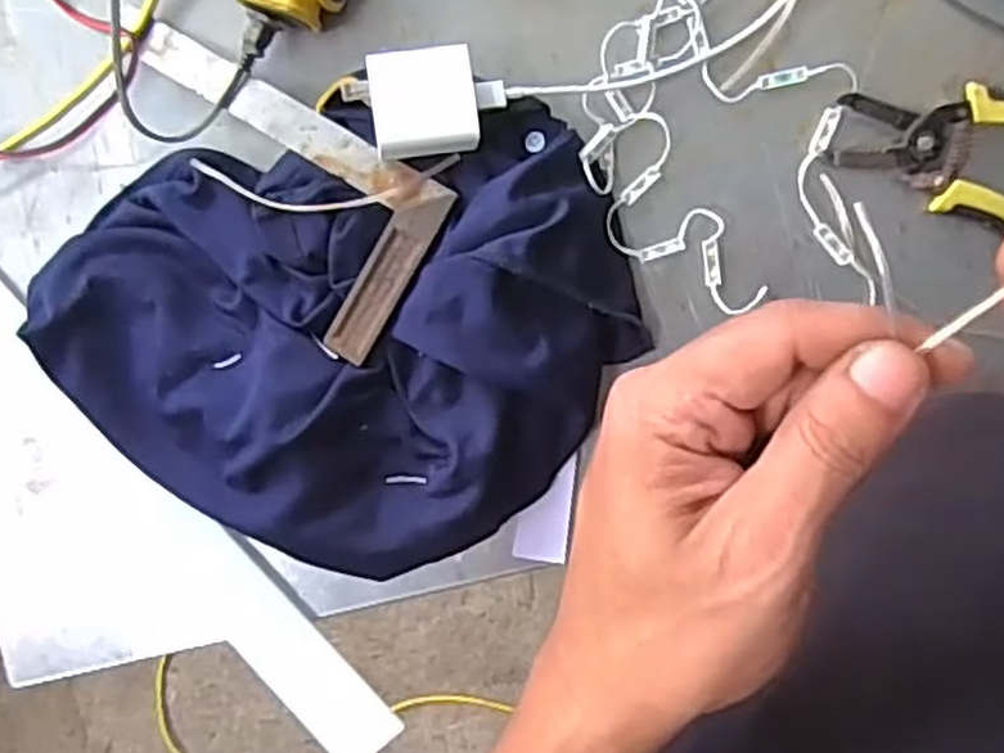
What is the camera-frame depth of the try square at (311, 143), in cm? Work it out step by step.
Edges: (143, 49), (443, 224)
Actual span across the line of sight ≈ 20.7 cm
Span in the image = √((443 − 143)² + (224 − 49)²) = 347 px
Focal length ≈ 920 px
Depth = focal length × actual span ÷ span in the image = 920 × 20.7 ÷ 347 = 54.9 cm
